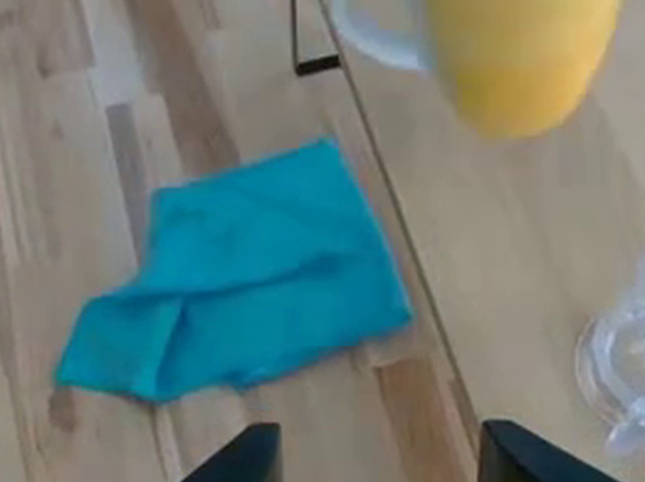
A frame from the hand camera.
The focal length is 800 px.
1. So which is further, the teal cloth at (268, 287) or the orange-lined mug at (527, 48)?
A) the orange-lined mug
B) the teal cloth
B
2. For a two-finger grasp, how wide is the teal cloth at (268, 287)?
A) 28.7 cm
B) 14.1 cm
B
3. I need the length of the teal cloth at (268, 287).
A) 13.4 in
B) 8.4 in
B
